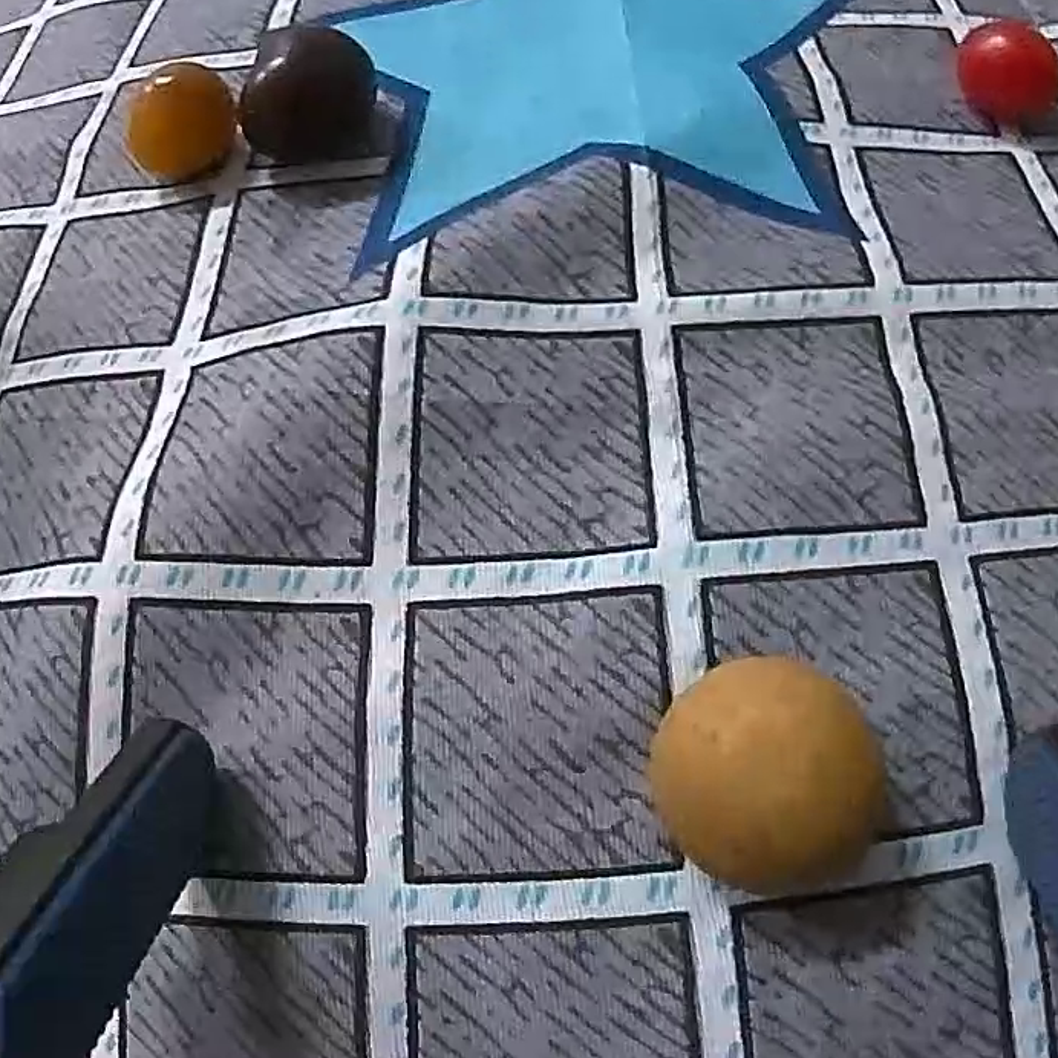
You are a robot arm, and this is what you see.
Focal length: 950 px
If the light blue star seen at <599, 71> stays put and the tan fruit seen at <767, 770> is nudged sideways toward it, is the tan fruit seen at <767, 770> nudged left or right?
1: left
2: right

1

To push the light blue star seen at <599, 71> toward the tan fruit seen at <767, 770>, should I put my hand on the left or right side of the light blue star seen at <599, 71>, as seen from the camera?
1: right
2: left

2

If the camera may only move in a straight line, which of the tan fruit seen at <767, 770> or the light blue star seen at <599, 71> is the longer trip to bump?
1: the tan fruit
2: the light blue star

2

